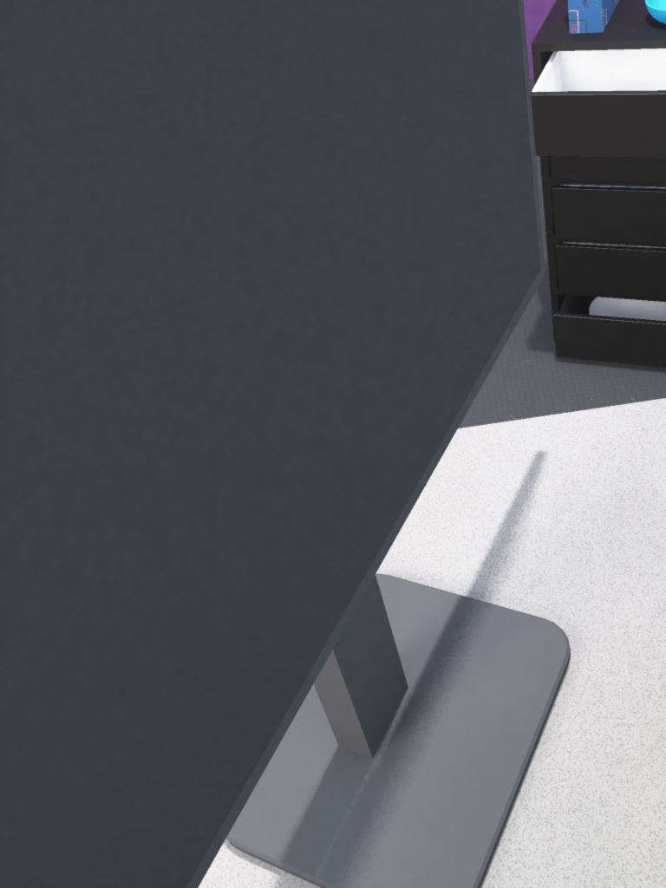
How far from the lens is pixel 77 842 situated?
1.227 feet

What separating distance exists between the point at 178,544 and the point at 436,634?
0.345 metres

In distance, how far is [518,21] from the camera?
0.593 metres

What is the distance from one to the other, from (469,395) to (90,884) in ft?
1.216

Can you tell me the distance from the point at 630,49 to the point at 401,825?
5.377 ft

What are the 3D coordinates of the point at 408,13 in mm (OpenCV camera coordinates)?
(36, -202, 475)

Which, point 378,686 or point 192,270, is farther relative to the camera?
point 378,686

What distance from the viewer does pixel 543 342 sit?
232.5 cm

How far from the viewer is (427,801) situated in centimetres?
61.4

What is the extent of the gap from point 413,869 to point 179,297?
1.267 feet

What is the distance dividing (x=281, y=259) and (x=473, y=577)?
38.4 cm

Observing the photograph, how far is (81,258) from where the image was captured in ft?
1.045

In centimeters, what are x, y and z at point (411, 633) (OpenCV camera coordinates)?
(5.5, 13.2, 70.3)

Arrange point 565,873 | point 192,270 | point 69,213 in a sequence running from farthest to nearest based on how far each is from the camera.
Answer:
1. point 565,873
2. point 192,270
3. point 69,213

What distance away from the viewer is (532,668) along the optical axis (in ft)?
2.179

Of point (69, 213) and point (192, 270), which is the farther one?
point (192, 270)

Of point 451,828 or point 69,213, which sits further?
point 451,828

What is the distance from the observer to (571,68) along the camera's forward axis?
191.4 cm

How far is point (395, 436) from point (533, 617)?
0.211 m

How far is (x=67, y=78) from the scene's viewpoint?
29.9 centimetres

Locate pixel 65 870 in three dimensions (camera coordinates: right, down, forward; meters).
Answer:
(-0.098, 0.156, 0.371)

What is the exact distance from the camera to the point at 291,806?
63.1 centimetres

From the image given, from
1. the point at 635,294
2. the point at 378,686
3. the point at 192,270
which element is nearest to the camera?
the point at 192,270
